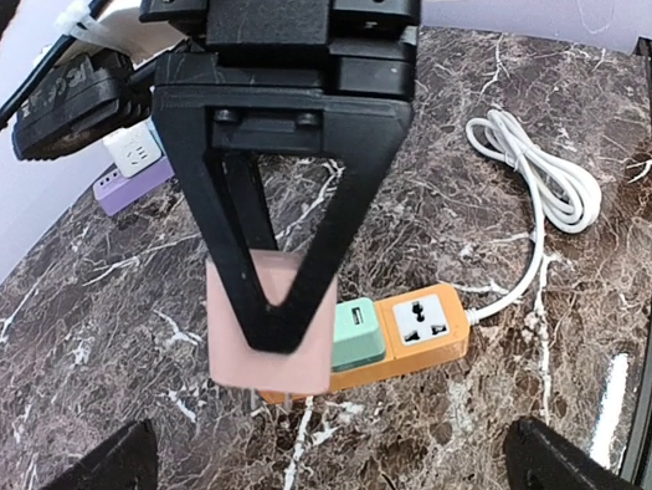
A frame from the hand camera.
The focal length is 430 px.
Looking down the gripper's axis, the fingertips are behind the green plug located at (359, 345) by 14cm.
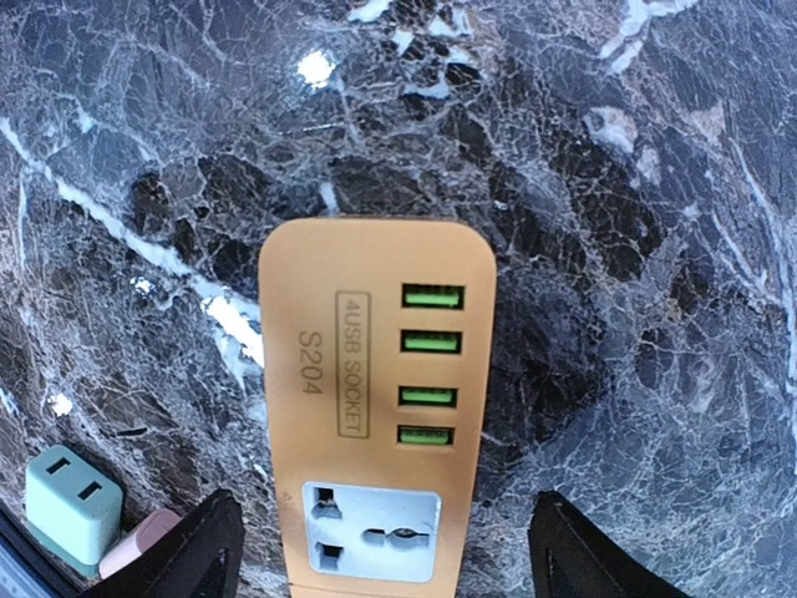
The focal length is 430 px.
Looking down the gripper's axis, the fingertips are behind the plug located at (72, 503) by 1cm.
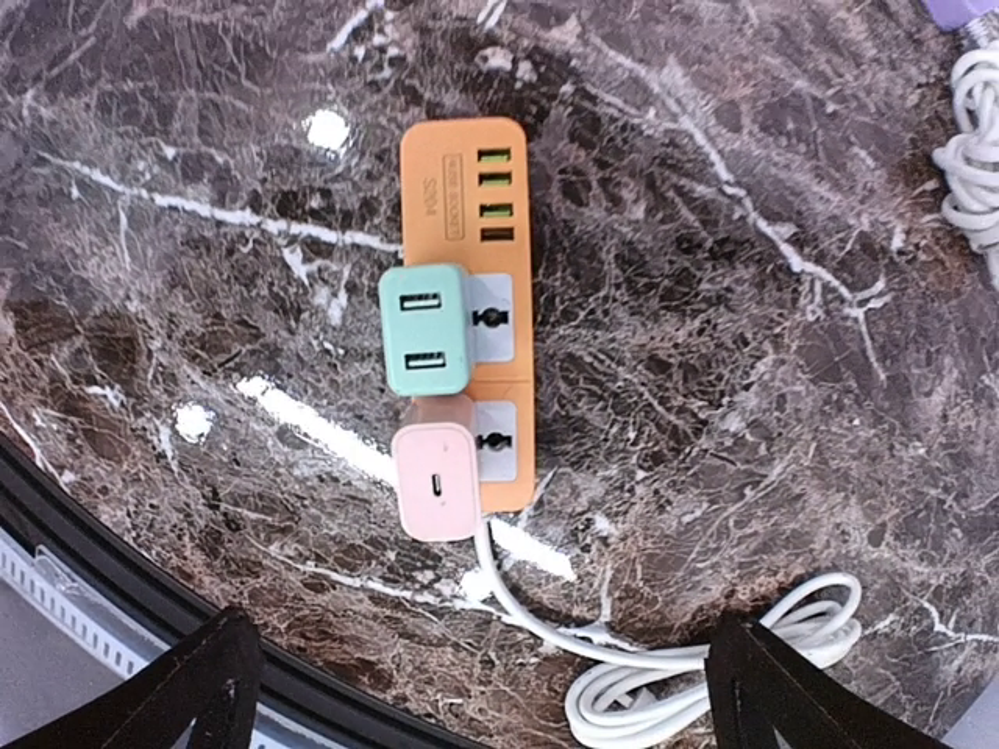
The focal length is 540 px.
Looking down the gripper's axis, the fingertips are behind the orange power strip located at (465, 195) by 14cm.
